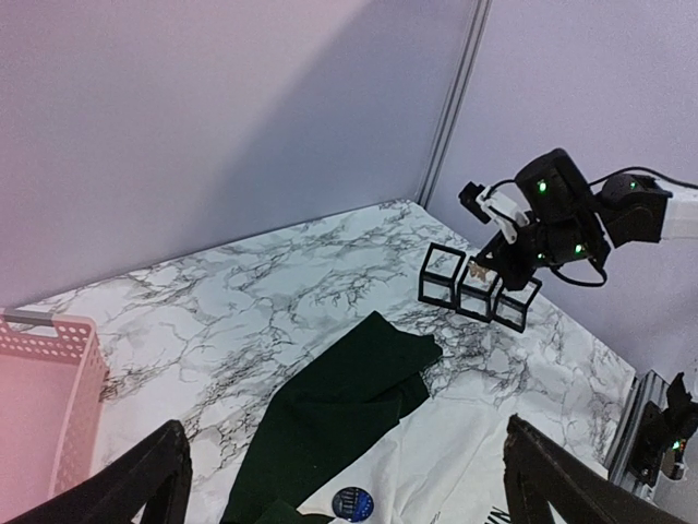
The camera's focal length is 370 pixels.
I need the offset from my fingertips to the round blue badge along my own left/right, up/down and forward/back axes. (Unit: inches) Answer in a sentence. Go 0.3 inches to the right, 11.4 inches down and 5.2 inches forward.
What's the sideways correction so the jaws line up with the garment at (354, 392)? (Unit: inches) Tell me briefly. About 0.4 inches to the right, I think.
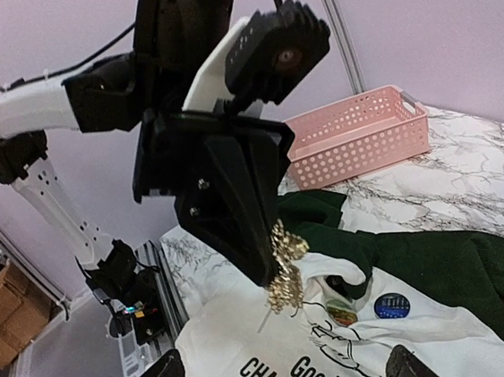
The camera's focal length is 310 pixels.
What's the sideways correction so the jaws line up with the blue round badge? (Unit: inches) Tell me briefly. About 5.2 inches to the right, I think.
